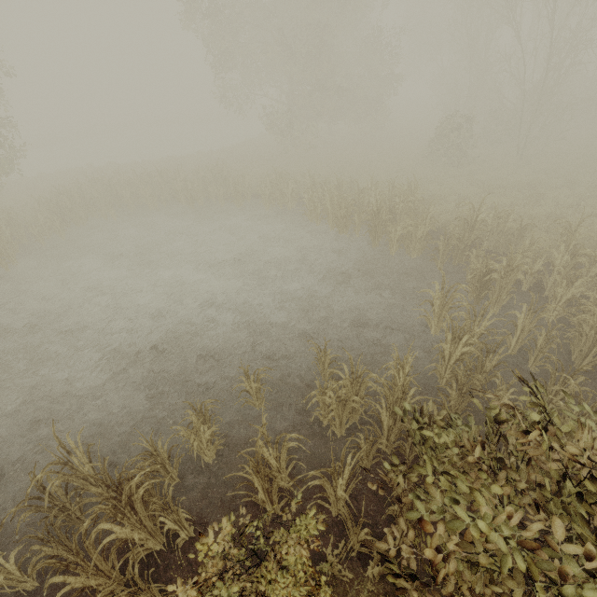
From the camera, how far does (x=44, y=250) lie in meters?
14.6

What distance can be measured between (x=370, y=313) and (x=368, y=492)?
487 centimetres

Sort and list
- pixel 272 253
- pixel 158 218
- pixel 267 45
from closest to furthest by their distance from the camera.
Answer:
pixel 272 253 → pixel 158 218 → pixel 267 45

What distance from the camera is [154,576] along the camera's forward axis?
14.7 ft

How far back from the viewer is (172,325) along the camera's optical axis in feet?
30.6

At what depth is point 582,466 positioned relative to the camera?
255 cm

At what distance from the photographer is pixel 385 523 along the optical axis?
15.7ft

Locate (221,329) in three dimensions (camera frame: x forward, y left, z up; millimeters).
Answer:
(8961, 2310, -938)

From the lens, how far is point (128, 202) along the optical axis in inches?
699

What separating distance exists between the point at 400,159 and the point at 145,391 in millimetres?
20386

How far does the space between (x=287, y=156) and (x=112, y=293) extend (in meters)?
18.2

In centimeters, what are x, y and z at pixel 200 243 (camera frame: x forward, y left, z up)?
(1388, 458, 254)

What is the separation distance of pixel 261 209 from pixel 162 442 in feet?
43.4

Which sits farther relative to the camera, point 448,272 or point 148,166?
point 148,166

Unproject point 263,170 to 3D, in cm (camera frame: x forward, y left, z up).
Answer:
(2223, 261, 955)

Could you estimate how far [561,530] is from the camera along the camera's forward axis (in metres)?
2.03

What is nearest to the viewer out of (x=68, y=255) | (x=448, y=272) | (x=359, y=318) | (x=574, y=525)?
(x=574, y=525)

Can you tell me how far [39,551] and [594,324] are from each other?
10700 mm

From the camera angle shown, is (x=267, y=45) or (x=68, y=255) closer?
(x=68, y=255)

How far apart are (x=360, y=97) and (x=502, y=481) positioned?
30.1 metres

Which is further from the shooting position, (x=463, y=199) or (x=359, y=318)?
(x=463, y=199)

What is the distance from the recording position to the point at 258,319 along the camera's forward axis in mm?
9195

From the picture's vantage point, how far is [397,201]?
12.1 m
